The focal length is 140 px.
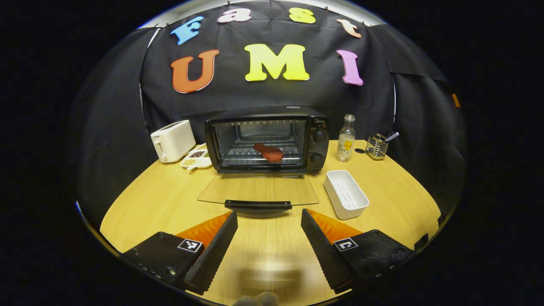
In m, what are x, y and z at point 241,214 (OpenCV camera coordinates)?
(-0.063, 0.144, 0.265)

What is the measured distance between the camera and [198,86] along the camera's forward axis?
558mm

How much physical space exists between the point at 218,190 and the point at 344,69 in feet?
2.926

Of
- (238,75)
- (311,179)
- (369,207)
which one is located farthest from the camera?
(238,75)

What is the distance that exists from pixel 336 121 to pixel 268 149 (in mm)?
510

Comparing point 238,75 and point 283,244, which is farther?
point 238,75

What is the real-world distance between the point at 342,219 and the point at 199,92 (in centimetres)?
82.5

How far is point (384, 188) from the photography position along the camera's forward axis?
0.284m

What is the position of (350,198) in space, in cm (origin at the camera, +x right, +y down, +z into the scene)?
(19.3, 11.6, 27.1)

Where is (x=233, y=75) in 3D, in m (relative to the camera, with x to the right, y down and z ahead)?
(-0.187, -0.461, 0.559)

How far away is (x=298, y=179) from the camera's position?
368 millimetres

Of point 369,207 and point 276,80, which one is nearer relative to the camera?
point 369,207

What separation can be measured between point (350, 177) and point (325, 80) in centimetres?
59.7

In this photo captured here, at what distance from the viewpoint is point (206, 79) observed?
0.547 m

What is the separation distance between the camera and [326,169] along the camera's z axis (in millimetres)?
401

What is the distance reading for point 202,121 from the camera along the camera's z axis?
63.4 cm

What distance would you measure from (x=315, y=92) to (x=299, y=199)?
60.0 centimetres

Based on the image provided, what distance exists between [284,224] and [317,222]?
0.509 ft

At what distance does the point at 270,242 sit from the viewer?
0.201 metres

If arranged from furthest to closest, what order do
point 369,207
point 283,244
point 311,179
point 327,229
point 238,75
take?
1. point 238,75
2. point 311,179
3. point 369,207
4. point 283,244
5. point 327,229

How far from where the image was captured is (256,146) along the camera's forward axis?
421 mm

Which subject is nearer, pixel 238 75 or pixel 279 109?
pixel 279 109

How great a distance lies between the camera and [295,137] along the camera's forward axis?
1.554ft
